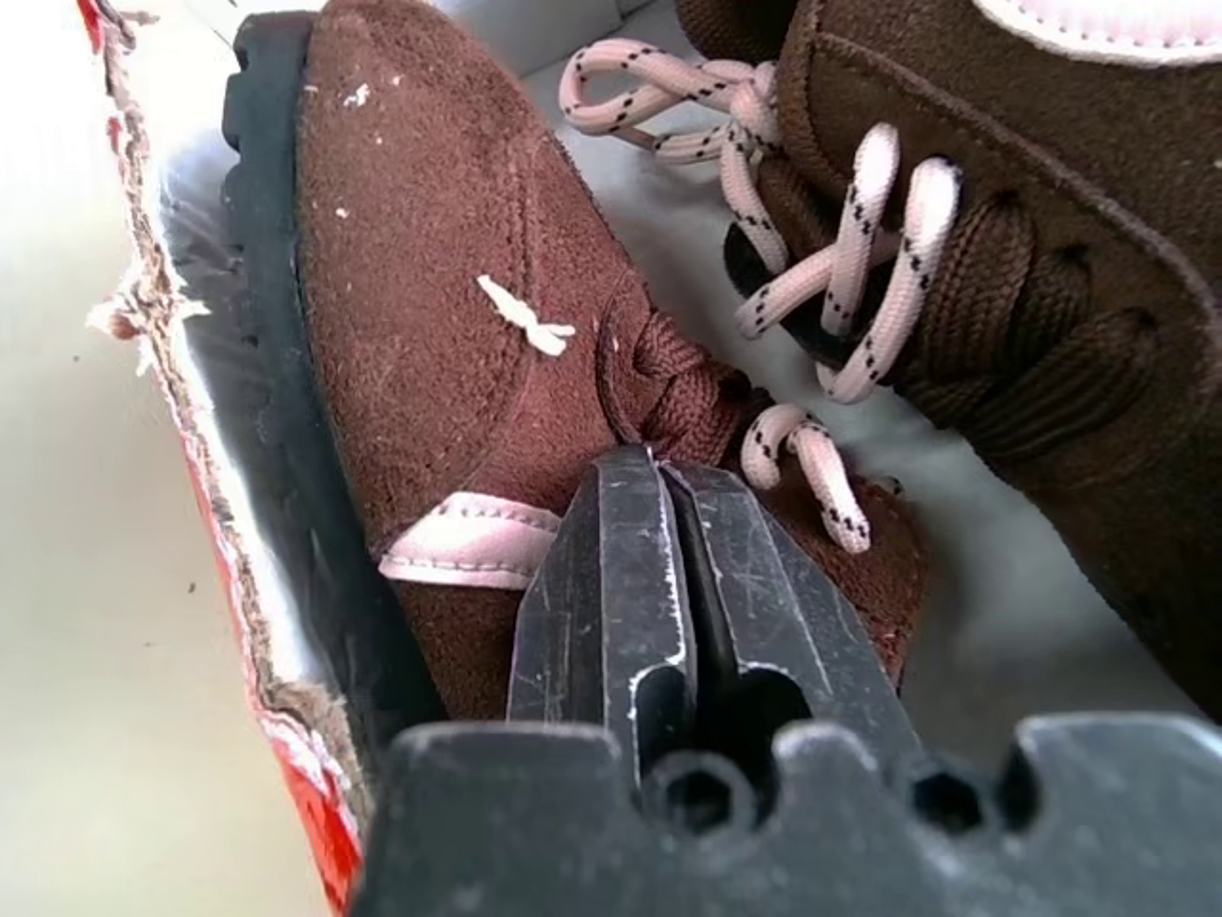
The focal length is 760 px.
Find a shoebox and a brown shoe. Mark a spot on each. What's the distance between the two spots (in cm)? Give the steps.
Shoebox: pixel (1016, 629), depth ≈ 10.6 cm
Brown shoe: pixel (468, 316), depth ≈ 9.4 cm
Offset across the image ≈ 8.6 cm
Depth offset = 10.6 - 9.4 = 1.2 cm
Distance = √(offset across the image² + depth offset²) = √(8.6² + 1.2²) = 8.7 cm
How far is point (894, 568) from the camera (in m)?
0.10
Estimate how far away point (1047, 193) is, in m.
0.07
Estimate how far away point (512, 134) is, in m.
0.10
